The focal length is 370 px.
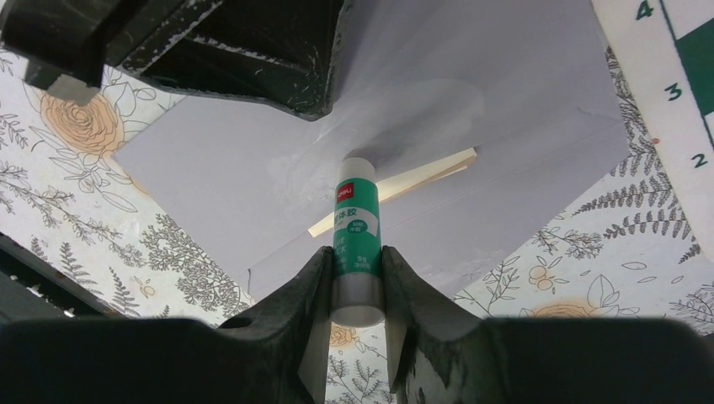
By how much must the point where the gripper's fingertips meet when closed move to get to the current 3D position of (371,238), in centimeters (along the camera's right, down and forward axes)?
(0.5, -0.6, -1.0)

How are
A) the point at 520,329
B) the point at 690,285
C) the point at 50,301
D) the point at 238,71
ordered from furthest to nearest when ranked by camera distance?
the point at 50,301
the point at 690,285
the point at 238,71
the point at 520,329

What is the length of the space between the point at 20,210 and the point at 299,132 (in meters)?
0.183

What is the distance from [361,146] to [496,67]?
0.067 meters

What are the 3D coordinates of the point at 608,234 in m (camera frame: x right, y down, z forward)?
(0.128, 0.015, 0.186)

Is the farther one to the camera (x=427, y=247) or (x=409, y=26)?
(x=427, y=247)

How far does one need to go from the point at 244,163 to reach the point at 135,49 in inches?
4.01

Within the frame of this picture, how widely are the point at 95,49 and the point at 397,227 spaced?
14.9 cm

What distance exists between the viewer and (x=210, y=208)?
0.659 ft

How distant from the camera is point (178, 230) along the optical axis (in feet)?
0.693

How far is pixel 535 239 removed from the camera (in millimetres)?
192

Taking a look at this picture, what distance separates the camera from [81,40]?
0.227 feet

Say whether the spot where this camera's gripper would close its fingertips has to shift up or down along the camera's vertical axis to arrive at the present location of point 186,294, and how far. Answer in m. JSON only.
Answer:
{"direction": "down", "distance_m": 0.040}

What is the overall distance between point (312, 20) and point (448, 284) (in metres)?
0.161

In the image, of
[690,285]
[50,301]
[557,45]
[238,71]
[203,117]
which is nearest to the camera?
[238,71]

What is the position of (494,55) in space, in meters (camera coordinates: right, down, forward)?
(0.055, -0.062, 0.148)

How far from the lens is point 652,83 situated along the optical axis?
0.147 meters

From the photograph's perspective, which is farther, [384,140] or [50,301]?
[50,301]

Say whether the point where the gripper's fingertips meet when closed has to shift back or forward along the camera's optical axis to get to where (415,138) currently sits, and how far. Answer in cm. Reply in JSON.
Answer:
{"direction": "forward", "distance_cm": 2.0}

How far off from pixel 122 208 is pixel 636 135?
26.5 cm

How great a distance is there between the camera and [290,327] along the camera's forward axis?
66mm

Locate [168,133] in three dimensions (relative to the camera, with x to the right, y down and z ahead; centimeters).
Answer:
(-9.5, -3.6, 18.0)

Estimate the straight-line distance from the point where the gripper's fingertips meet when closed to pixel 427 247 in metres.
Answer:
0.064

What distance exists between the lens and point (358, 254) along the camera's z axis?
13.2 cm

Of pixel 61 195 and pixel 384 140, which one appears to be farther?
pixel 61 195

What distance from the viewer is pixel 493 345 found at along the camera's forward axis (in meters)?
0.034

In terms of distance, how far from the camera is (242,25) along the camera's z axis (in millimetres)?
100
